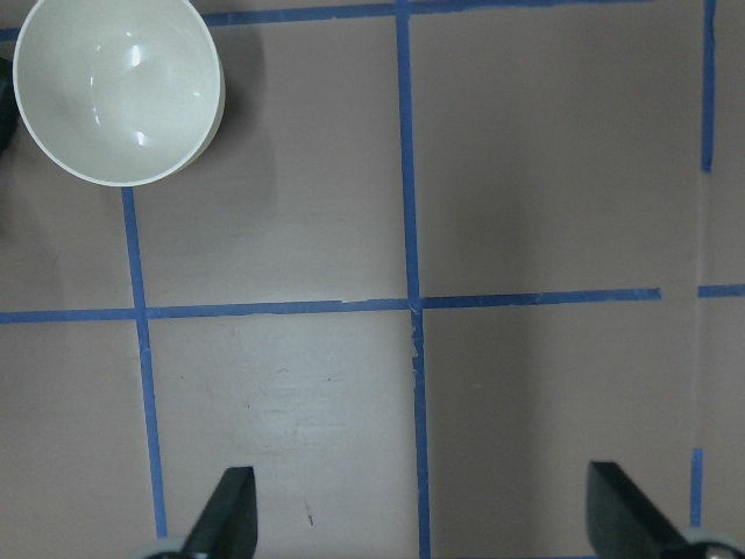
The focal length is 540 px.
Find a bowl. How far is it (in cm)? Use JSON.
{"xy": [120, 82], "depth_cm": 45.0}
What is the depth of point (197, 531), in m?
0.114
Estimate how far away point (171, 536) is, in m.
0.502
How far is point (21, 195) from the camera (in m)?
0.470
